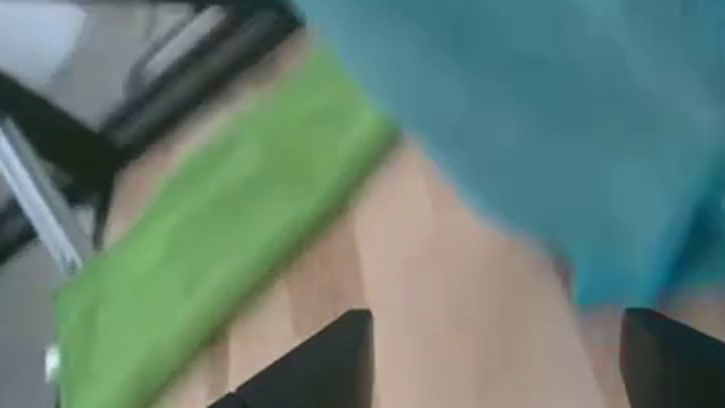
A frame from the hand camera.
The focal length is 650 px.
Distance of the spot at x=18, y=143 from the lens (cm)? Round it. 51
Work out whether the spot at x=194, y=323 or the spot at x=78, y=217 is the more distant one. spot at x=78, y=217
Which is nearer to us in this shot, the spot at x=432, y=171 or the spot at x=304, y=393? spot at x=304, y=393
